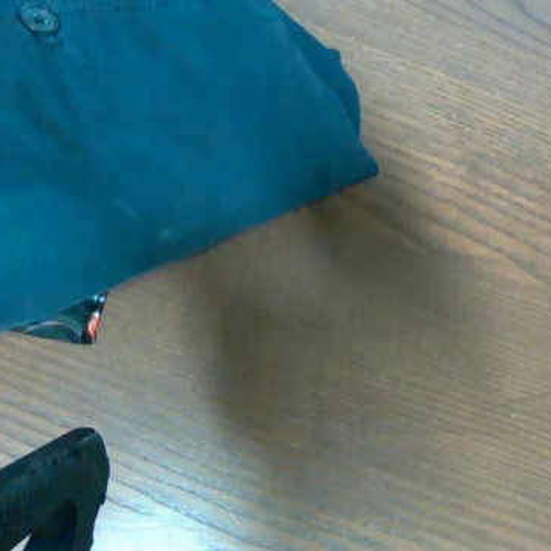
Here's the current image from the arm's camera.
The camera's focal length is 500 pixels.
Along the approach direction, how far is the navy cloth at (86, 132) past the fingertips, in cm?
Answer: It's 14.6 cm.
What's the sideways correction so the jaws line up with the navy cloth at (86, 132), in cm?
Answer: It comes to 11.0 cm left.
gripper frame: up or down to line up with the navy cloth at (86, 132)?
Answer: It's up.
